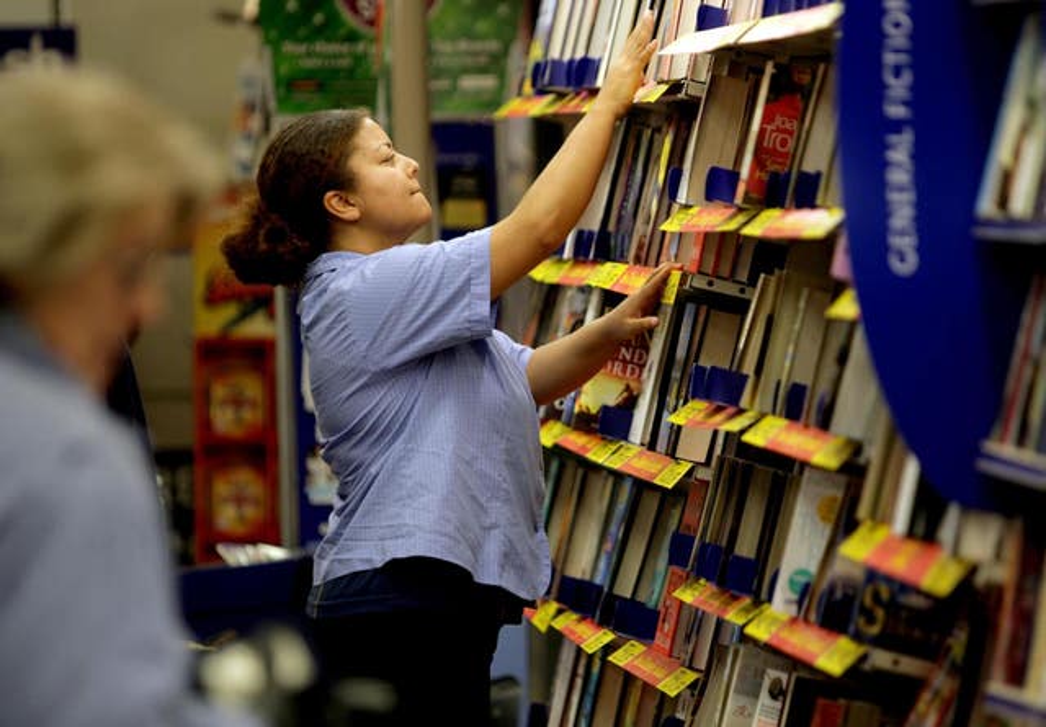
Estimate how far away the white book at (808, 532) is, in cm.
625.0
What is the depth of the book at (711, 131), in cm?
721.1
